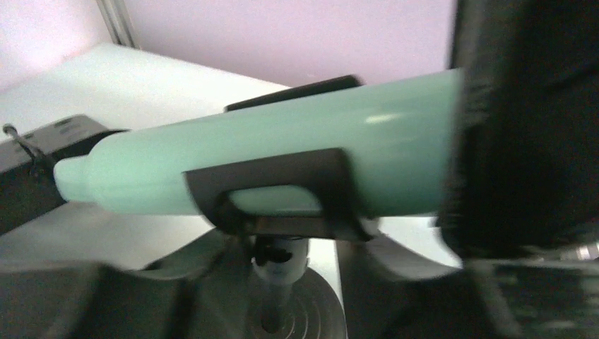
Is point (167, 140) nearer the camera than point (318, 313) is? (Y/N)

Y

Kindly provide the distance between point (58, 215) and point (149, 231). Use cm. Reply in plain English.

Looks like 9.5 cm.

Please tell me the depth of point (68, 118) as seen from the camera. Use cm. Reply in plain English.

That's 37.9 cm.

